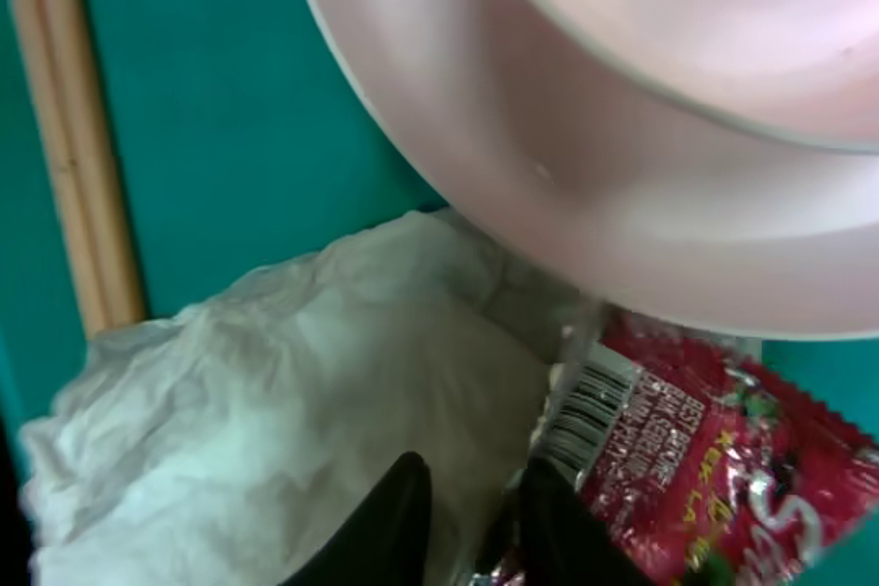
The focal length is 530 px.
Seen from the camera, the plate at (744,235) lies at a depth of 104 mm.
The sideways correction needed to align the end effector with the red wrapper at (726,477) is 39 mm to the right.
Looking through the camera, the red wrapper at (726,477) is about 81 mm away.
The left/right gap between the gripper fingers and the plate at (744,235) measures 54 mm to the right.
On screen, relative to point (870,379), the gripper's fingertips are lower.
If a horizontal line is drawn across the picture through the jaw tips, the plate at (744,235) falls above it.
